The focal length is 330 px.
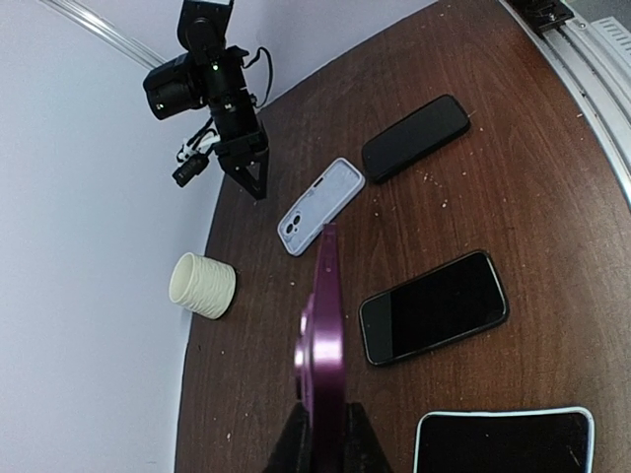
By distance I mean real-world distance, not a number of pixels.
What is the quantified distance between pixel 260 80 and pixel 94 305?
66.8cm

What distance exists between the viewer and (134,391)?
51.1cm

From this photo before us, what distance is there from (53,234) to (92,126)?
256 mm

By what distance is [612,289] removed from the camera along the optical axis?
0.656 ft

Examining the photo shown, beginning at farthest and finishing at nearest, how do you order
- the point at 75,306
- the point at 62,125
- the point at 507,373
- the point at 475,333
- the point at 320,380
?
1. the point at 62,125
2. the point at 75,306
3. the point at 475,333
4. the point at 507,373
5. the point at 320,380

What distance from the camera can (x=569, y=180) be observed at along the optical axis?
0.840ft

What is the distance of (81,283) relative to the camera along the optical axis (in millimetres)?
494

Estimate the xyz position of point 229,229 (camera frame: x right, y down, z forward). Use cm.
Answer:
(-19.2, -3.6, 64.9)

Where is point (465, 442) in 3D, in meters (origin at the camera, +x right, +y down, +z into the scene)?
(0.117, 0.163, 0.226)

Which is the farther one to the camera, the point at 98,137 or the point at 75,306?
the point at 98,137

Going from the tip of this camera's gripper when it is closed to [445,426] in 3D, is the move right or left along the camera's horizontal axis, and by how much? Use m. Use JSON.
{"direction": "right", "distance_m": 0.102}

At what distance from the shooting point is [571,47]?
28.9cm

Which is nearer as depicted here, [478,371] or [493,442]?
[493,442]

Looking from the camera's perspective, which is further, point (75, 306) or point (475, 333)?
point (75, 306)

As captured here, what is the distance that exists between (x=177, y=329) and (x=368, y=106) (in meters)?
0.557

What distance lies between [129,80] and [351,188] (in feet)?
2.148

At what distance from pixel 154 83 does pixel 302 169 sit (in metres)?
0.286

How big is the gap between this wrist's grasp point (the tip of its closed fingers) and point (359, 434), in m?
0.022

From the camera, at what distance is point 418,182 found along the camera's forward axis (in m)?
0.381

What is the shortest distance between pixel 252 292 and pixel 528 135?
44.2 centimetres

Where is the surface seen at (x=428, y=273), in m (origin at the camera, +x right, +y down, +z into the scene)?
(0.103, 0.026, 0.318)

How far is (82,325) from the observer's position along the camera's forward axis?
0.474 m

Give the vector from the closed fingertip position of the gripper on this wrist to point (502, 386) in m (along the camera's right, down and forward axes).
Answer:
(0.149, 0.065, 0.143)

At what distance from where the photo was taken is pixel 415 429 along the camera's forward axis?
0.884ft

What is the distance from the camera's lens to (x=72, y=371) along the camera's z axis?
434 millimetres

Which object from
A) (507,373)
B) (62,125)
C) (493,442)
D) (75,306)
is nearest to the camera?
(493,442)

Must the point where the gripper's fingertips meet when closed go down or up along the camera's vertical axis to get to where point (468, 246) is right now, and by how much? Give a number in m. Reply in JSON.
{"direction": "up", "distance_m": 0.053}
